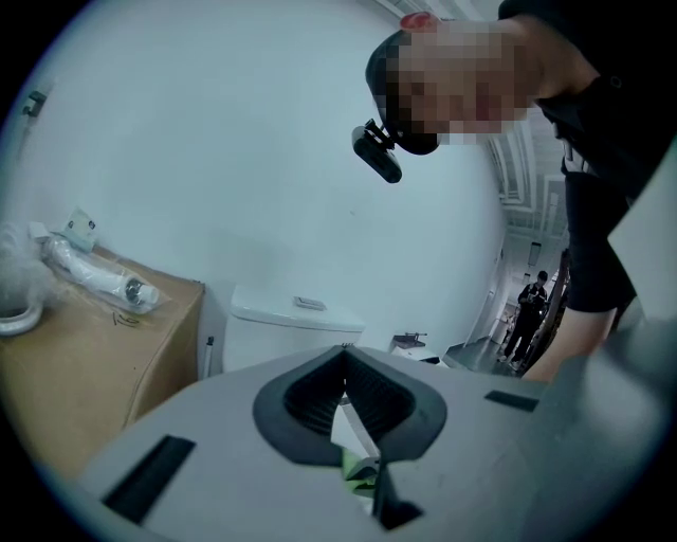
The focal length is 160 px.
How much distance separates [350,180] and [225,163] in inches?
16.32

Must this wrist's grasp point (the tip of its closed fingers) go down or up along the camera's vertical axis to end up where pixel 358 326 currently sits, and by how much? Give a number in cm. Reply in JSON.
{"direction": "down", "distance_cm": 10.6}

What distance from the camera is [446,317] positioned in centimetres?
126.8

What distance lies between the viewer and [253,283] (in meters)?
0.469

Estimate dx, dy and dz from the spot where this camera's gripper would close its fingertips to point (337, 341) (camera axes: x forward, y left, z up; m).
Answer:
(0.305, 0.014, -0.142)

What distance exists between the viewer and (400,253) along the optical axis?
0.750 m

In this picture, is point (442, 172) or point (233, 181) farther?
point (442, 172)

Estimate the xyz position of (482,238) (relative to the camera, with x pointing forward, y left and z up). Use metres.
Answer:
(1.377, -1.550, 0.341)

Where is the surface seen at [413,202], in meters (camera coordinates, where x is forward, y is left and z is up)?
(0.718, -0.362, 0.335)

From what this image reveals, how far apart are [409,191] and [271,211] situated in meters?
0.632

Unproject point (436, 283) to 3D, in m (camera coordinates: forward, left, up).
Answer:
(1.001, -0.663, -0.090)

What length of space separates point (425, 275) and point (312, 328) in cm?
80.9

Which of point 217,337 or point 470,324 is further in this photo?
point 470,324

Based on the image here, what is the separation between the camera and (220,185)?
36.0 centimetres

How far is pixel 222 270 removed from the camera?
0.417m

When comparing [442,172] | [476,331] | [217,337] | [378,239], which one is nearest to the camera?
[217,337]

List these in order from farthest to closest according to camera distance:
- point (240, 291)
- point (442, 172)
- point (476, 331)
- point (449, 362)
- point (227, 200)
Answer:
point (476, 331) > point (449, 362) > point (442, 172) > point (227, 200) > point (240, 291)

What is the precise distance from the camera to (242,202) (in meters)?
0.402

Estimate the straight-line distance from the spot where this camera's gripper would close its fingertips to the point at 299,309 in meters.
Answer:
0.287

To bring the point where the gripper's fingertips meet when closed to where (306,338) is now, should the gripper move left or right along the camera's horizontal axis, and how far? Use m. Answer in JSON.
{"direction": "left", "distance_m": 0.090}

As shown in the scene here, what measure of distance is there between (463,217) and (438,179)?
0.479 meters

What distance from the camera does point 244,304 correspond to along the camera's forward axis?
0.954 ft

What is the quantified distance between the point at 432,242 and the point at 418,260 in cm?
16.1

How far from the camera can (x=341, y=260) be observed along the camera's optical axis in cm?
60.3

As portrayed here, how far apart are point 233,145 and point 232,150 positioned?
18 millimetres

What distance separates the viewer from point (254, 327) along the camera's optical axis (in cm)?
29.7
